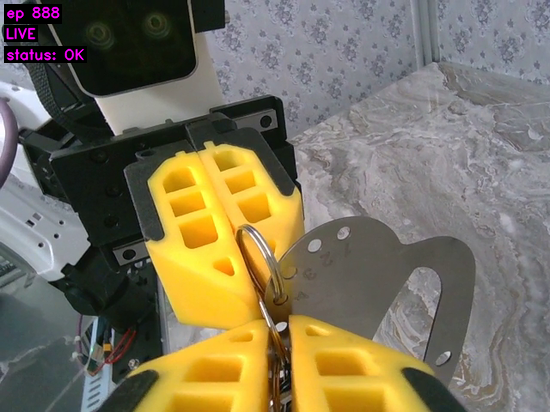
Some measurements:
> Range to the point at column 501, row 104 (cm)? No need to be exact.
~56 cm
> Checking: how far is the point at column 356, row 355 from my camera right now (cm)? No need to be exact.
~7 cm
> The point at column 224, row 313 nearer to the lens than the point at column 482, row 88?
Yes
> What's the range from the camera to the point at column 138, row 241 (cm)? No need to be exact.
~16 cm
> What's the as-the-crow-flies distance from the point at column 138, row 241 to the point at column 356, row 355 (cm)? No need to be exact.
~12 cm
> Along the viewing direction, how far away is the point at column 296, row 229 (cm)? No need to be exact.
~11 cm
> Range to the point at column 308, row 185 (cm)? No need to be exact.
~60 cm
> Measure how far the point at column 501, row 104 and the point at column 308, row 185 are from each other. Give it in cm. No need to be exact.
~35 cm
